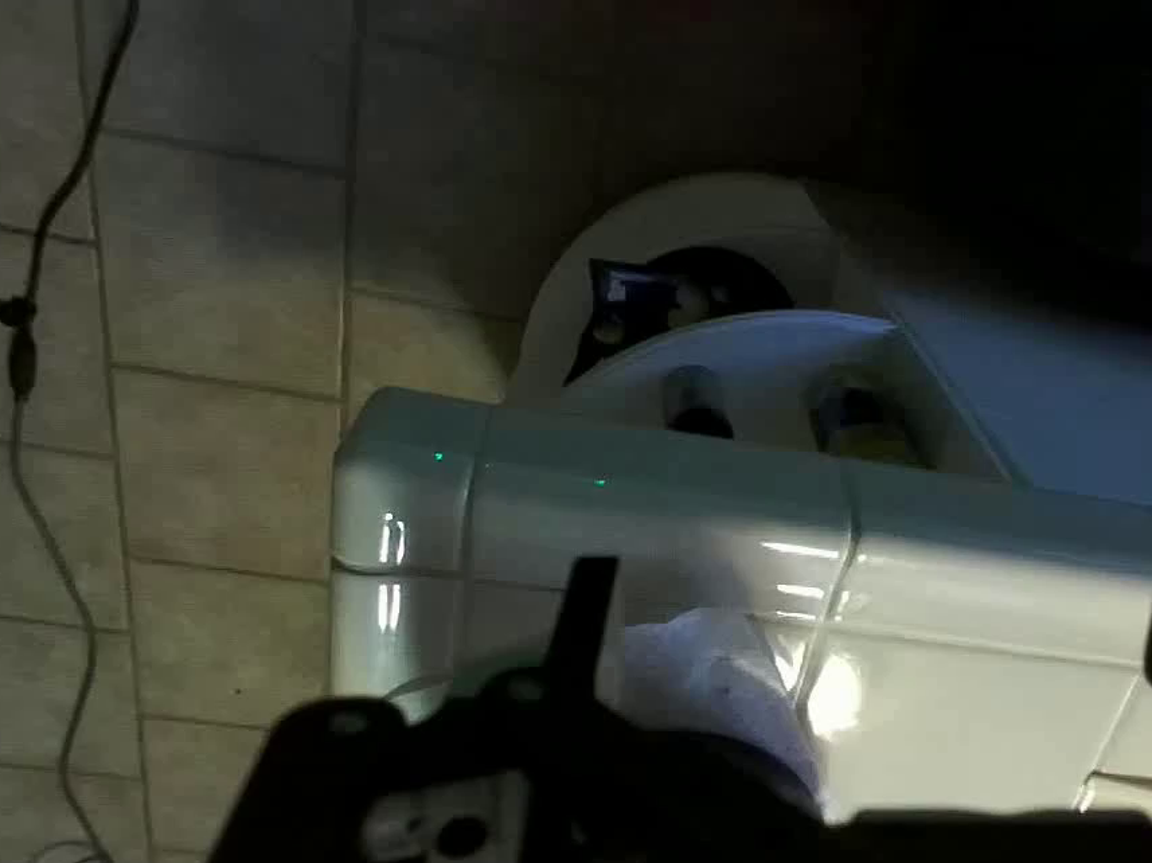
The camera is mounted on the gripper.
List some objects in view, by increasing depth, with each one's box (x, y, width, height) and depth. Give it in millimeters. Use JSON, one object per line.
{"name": "small dark bottle", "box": [807, 367, 121, 101], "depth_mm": 646}
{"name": "small dark bottle", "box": [663, 364, 71, 76], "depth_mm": 651}
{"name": "white corner shelf", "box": [551, 309, 344, 143], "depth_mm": 696}

